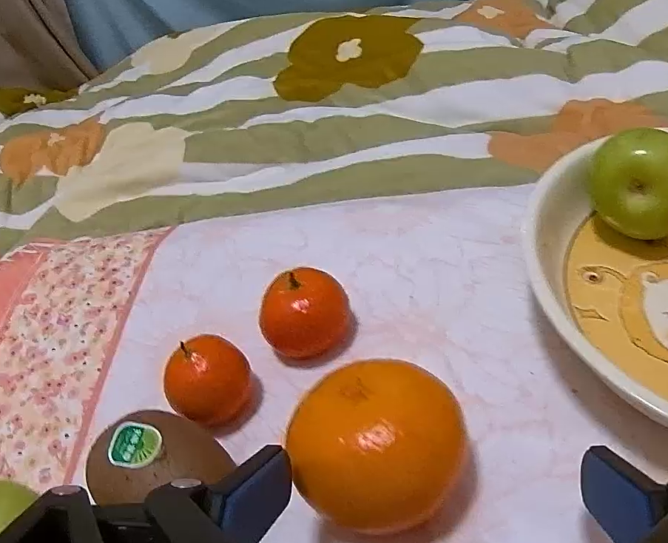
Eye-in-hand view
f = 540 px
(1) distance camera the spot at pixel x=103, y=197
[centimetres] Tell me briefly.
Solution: That's 80 cm.
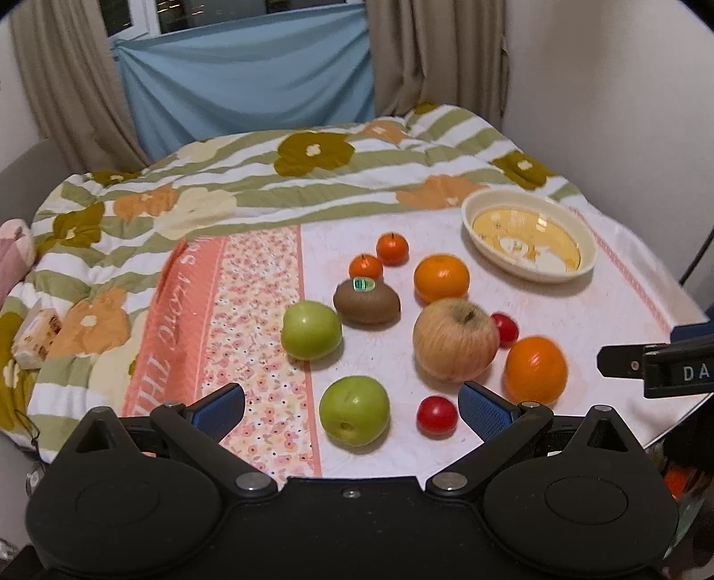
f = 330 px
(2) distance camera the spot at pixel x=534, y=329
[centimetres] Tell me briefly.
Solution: That's 32 cm.
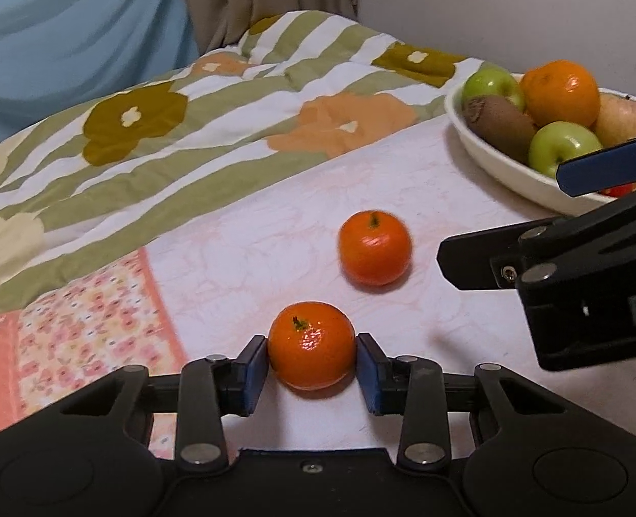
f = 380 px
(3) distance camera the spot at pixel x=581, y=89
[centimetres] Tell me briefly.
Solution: That's 20 cm.
